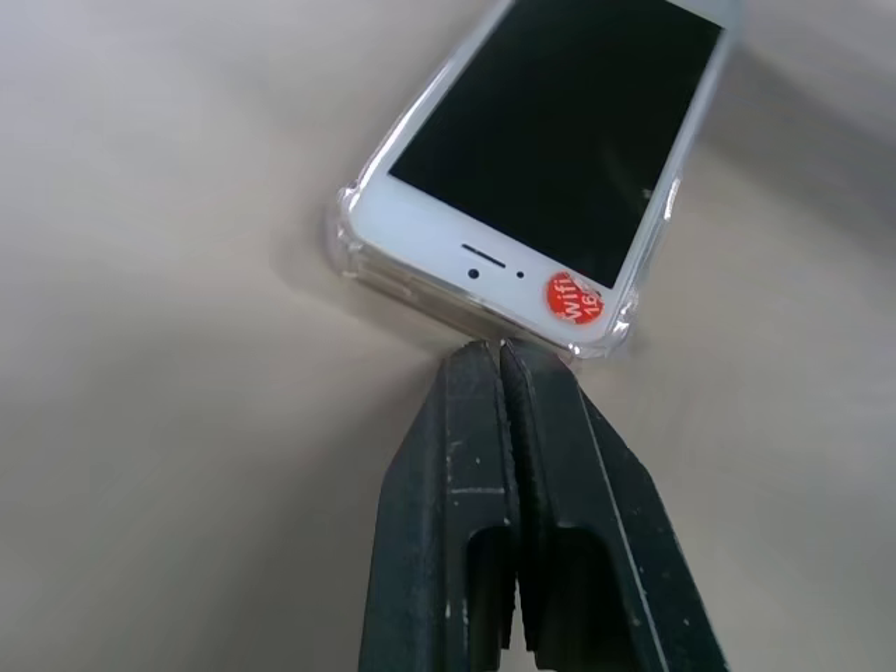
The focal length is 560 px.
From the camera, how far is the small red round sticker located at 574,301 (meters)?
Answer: 0.105 m
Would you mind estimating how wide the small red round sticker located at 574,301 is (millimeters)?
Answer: 11 mm
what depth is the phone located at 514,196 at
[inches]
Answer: 4.4 in
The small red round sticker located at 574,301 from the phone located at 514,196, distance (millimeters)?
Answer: 25 mm
